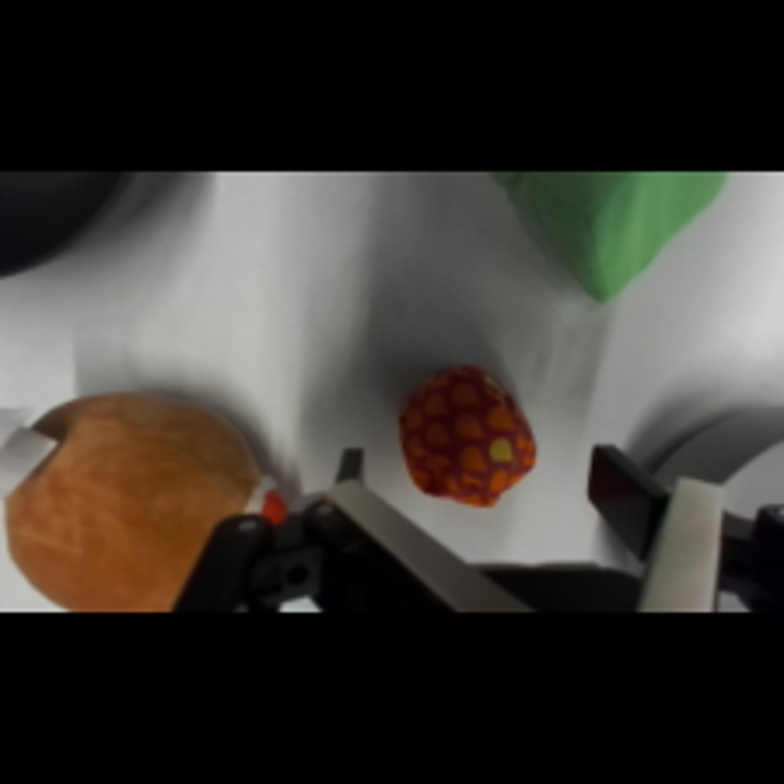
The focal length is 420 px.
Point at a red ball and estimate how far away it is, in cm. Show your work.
Position in the image: (467, 435)
Edges: (414, 393), (508, 487)
Apparent size = √((508 - 414)² + (487 - 393)²) = 133 px
Physical size ≈ 6.1 cm
Depth = focal length × physical size / apparent size = 420 × 6.1 / 133 = 19.3 cm
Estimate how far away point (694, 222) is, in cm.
21.8
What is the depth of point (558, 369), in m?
0.23
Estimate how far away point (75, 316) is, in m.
0.21
